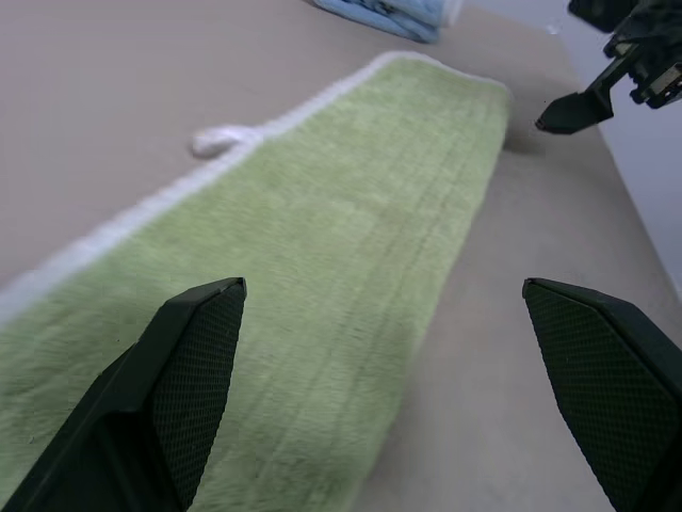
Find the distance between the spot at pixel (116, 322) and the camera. Somewhere near 12.9cm.
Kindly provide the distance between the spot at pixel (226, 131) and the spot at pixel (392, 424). Around 15.9cm, point to point.
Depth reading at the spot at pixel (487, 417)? Estimated at 15.8cm.
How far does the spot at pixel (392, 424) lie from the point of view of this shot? Depth: 14.3cm.
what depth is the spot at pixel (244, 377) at Around 13.1cm.
